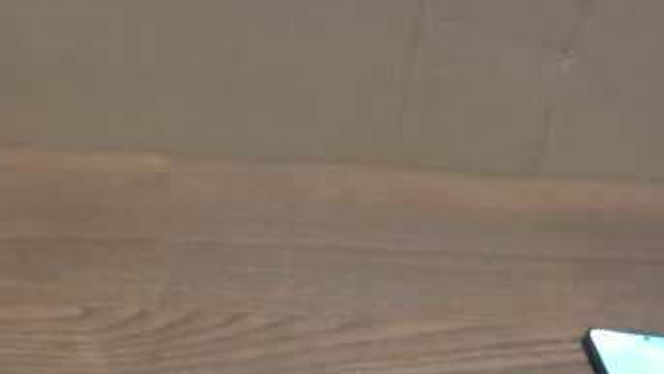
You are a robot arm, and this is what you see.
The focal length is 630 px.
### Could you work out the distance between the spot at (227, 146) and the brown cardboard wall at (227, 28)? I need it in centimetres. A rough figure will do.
approx. 11 cm

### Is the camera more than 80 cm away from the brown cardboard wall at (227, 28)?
no

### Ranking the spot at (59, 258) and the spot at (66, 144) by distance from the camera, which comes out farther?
the spot at (66, 144)

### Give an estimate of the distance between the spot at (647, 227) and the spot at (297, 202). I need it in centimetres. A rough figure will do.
approx. 31 cm

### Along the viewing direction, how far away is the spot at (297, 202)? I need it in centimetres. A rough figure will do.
approx. 55 cm

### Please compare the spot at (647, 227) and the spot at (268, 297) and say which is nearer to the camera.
the spot at (268, 297)

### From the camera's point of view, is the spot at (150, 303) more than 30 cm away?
yes

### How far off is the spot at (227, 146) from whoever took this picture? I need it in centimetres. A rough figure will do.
approx. 62 cm

